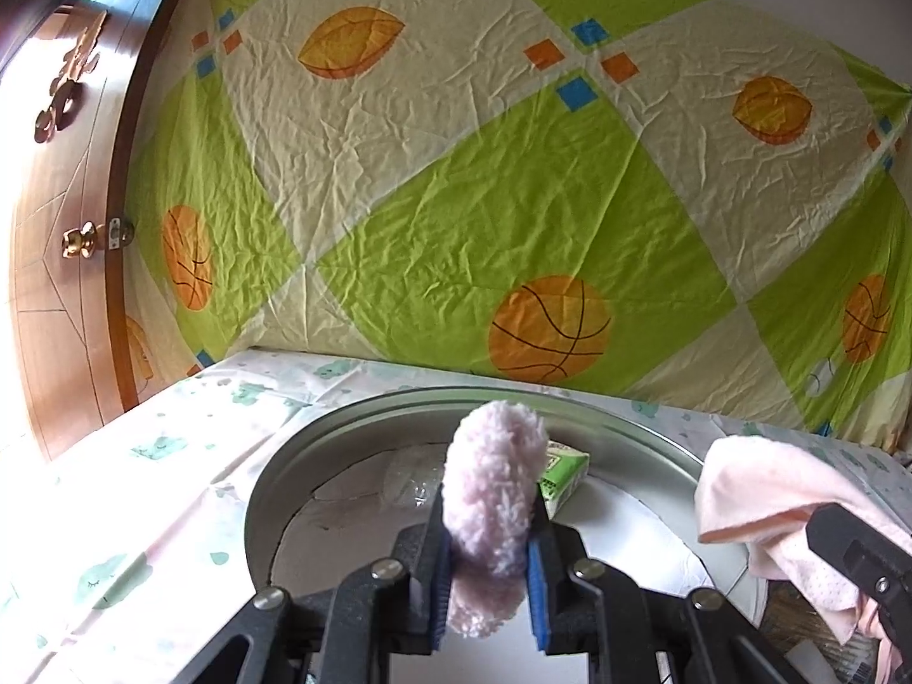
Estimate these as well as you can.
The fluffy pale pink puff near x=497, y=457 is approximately 0.022 meters in width.
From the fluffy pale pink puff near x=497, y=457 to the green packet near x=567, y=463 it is 0.182 meters.
